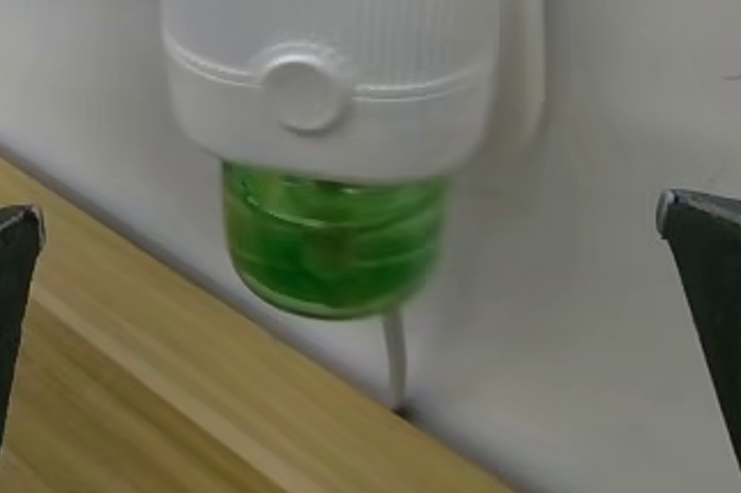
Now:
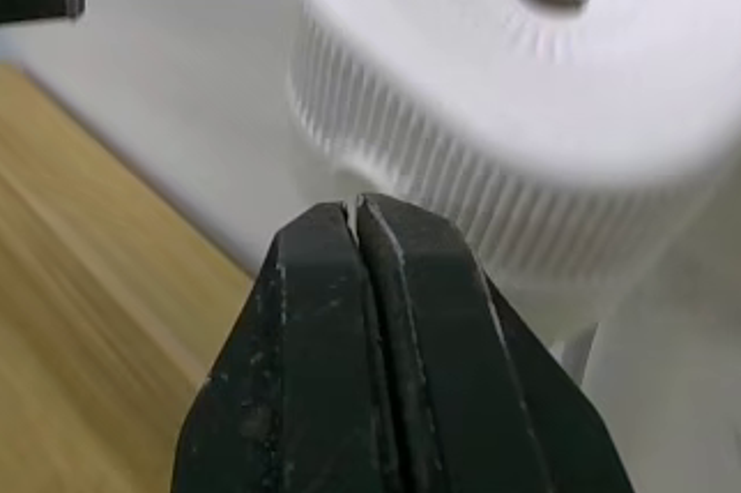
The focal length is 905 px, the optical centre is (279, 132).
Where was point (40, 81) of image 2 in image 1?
out of view
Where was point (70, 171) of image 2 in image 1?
out of view
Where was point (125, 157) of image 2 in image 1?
out of view
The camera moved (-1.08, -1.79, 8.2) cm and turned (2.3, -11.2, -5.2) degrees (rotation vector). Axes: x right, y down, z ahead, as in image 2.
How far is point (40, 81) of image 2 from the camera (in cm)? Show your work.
In image 1: out of view, so can't triangulate
Estimated depth ~ 61.3 cm
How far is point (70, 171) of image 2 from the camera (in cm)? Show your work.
In image 1: out of view, so can't triangulate
Estimated depth ~ 51.2 cm
